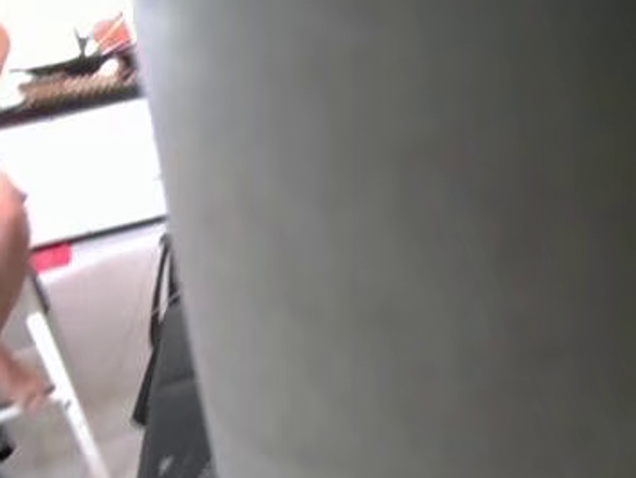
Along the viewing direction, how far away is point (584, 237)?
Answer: Point (584, 237) sits about 4.0 centimeters away.
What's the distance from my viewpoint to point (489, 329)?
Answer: The depth is 4.3 centimeters.
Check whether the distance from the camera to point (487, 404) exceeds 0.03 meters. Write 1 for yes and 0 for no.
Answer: 1
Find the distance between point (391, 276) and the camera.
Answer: It's roughly 4.5 centimeters from the lens.
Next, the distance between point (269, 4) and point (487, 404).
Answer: It comes to 2.7 centimeters.
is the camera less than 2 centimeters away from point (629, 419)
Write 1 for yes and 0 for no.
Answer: 0
